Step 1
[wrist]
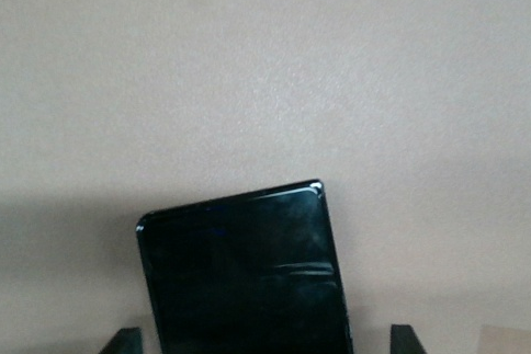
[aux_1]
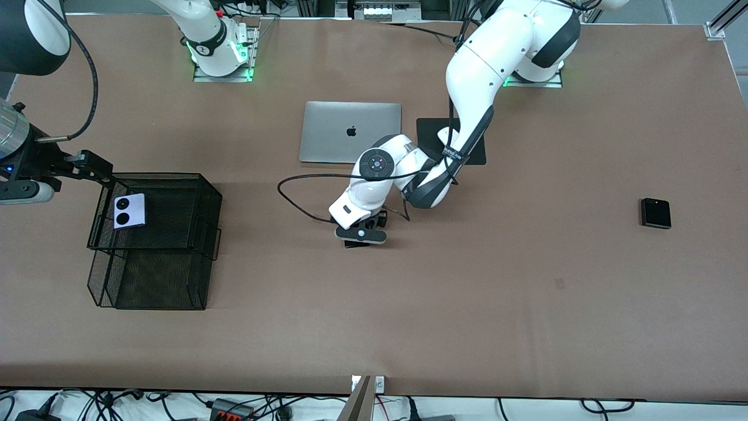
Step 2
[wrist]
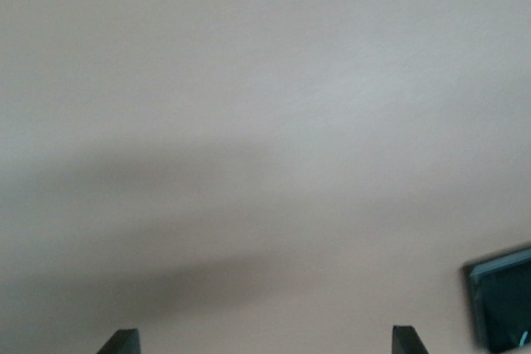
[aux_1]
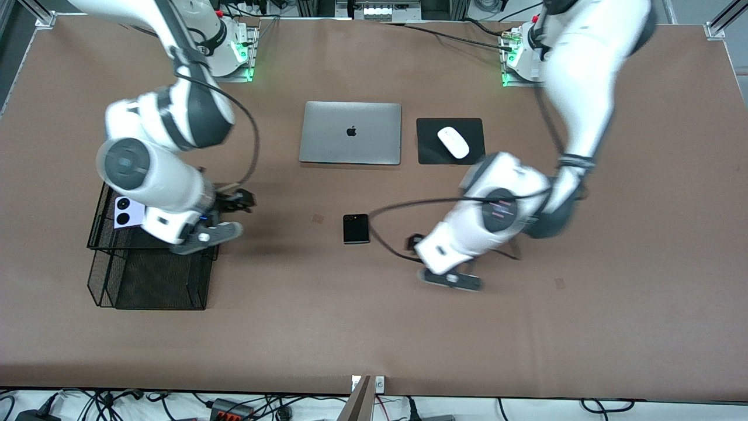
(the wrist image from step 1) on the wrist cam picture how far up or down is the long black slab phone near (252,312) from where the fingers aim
1.5 centimeters up
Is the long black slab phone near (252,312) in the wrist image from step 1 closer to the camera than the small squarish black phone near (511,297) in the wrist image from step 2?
Yes
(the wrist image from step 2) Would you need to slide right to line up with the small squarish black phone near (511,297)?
Yes
